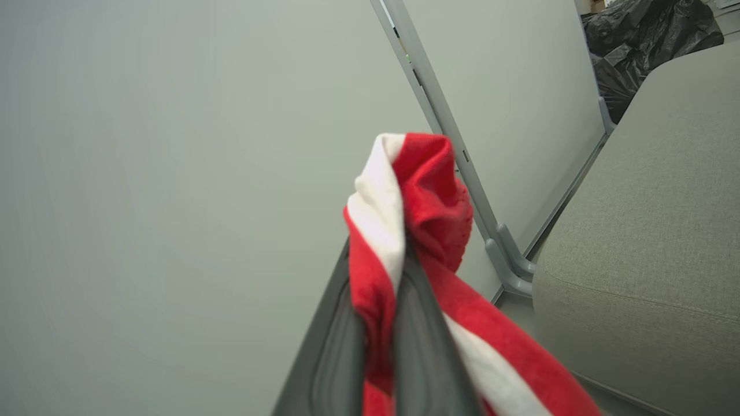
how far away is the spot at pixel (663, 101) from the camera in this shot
71 centimetres.

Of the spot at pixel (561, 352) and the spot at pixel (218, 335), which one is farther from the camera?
The spot at pixel (561, 352).

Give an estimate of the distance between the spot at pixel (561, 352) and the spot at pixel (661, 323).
20 centimetres.

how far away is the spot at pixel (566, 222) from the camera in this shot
56 centimetres.

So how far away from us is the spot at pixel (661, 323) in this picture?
36 centimetres.

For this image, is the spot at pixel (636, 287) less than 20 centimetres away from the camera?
No.

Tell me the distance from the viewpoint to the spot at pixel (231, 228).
45 centimetres.

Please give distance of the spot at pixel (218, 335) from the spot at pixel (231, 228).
17 centimetres.

